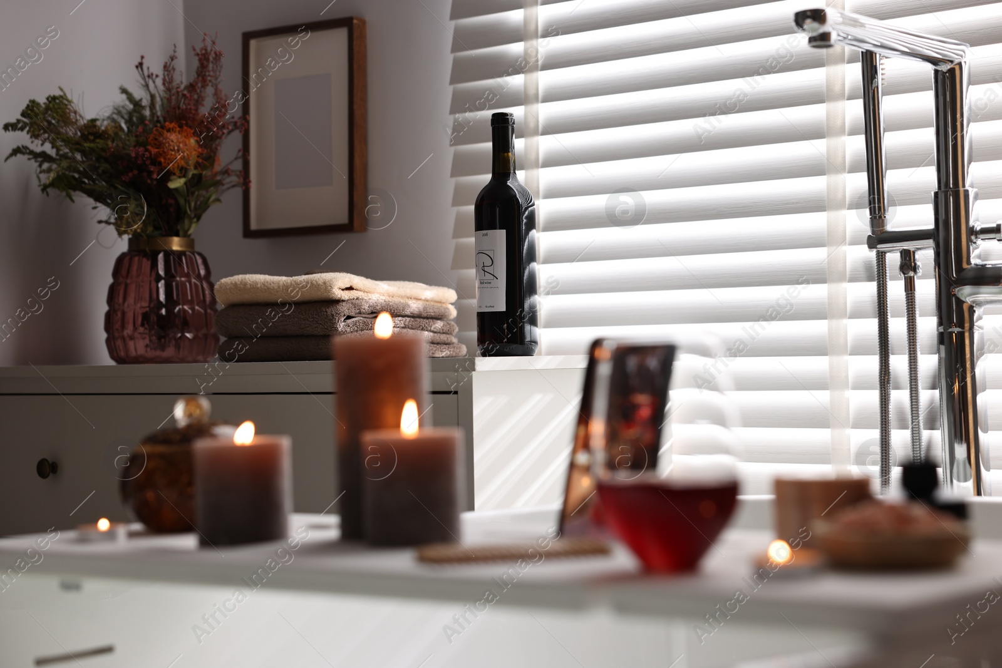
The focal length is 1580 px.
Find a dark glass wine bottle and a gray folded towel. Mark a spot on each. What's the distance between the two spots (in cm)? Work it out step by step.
Dark glass wine bottle: at (505, 255), depth ≈ 197.4 cm
Gray folded towel: at (309, 347), depth ≈ 194.7 cm
Offset across the image ≈ 26.8 cm
Depth offset = 197.4 − 194.7 = 2.7 cm
Total distance = √(offset across the image² + depth offset²) = √(26.8² + 2.7²) = 26.9 cm
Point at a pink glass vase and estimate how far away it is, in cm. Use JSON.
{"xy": [160, 303], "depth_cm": 222.3}
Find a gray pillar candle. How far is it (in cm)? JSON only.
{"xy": [412, 485], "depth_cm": 105.9}
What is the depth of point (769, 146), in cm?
205.4
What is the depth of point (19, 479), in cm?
215.8
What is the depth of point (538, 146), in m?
2.197
